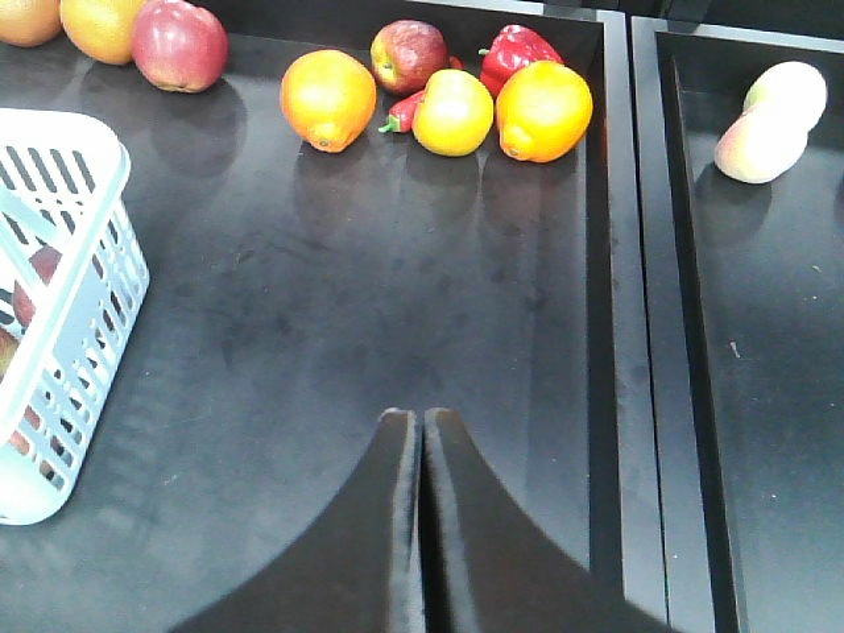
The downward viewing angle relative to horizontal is 56°.
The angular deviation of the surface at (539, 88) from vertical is 64°.
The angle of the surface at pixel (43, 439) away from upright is 5°.
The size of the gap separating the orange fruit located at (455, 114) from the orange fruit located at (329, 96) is 1.6 in.
